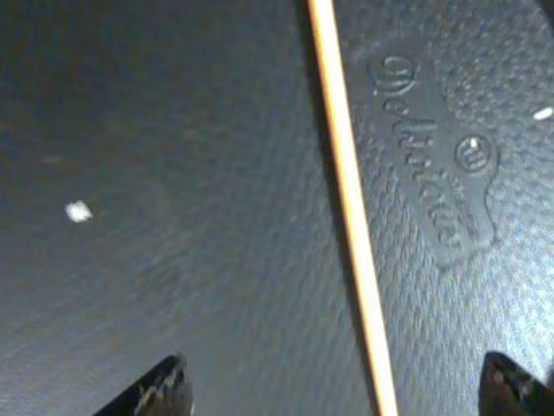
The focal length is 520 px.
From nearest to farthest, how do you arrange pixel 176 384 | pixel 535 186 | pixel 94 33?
pixel 176 384 → pixel 94 33 → pixel 535 186

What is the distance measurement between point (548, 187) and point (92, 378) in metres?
0.177

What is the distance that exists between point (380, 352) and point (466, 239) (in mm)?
53

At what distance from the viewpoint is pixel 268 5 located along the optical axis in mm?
167

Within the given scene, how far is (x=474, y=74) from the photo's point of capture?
17.6 centimetres

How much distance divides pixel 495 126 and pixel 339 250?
2.83 inches

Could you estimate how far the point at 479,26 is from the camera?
0.172m

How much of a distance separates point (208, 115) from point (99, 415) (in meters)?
0.114

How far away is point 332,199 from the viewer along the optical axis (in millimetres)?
181

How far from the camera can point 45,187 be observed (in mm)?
174

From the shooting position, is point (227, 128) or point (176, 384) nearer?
point (176, 384)

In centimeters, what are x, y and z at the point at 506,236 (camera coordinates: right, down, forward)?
(8.7, 1.1, 18.9)

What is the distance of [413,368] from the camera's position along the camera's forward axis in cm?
19.8

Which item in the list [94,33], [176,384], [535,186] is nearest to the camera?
[176,384]

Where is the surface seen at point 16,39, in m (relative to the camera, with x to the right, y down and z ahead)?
(-0.077, -0.050, 0.164)

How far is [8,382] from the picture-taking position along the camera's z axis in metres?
0.186

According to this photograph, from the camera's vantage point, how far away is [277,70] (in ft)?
0.562

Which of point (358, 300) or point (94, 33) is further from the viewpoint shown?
point (358, 300)

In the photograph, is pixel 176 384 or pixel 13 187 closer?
pixel 176 384

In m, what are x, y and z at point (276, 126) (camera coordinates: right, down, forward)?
(0.000, -0.027, 0.175)

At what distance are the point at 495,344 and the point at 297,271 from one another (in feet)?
0.280

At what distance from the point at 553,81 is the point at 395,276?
91 mm

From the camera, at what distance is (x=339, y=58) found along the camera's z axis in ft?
0.563
